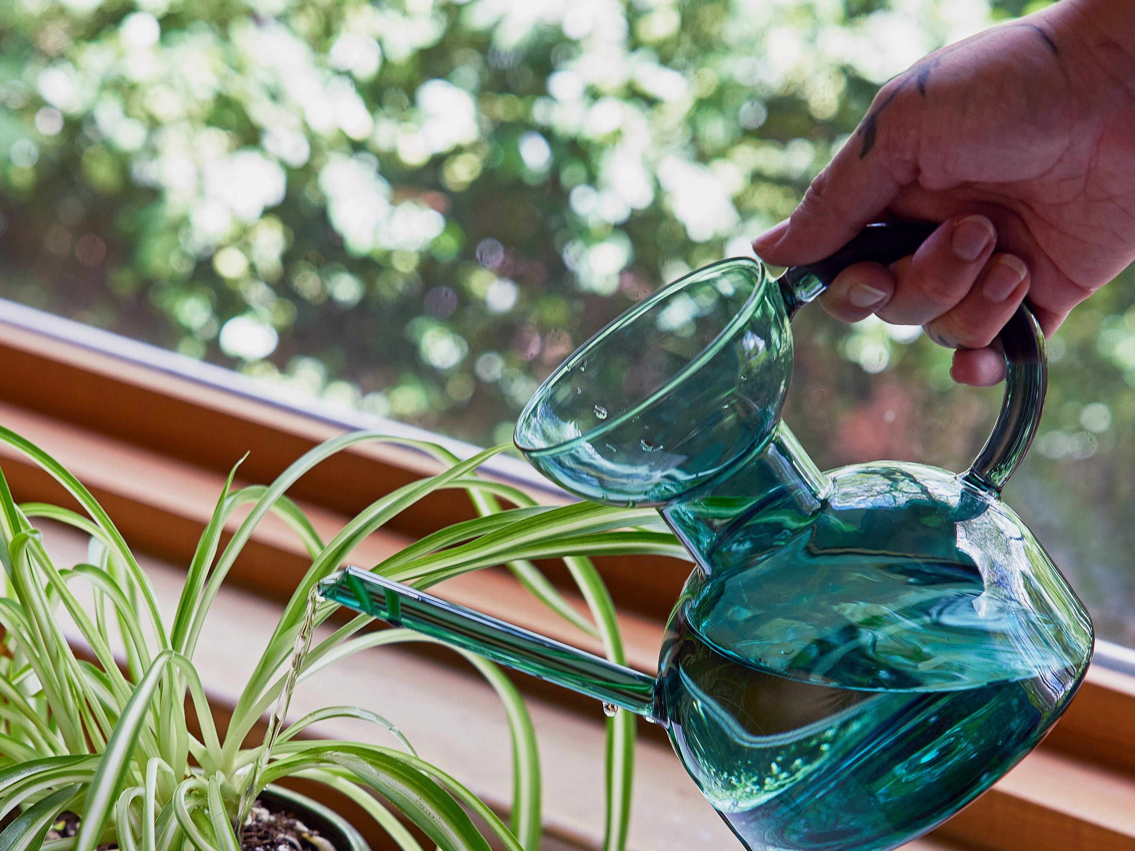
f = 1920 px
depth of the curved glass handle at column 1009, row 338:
0.573 m
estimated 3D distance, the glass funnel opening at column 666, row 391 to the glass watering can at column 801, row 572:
0.068 m
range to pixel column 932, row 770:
0.532 m
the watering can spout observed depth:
0.554 m
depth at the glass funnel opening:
0.503 m
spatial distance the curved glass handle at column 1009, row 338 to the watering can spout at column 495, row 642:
0.178 m
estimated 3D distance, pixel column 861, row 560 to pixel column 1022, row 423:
0.071 m
